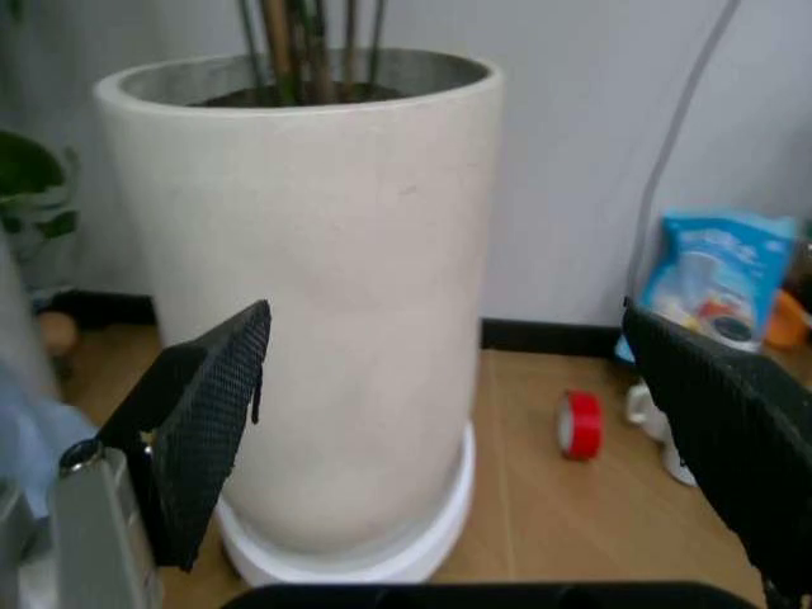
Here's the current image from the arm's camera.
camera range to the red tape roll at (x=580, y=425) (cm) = 69
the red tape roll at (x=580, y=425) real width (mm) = 78
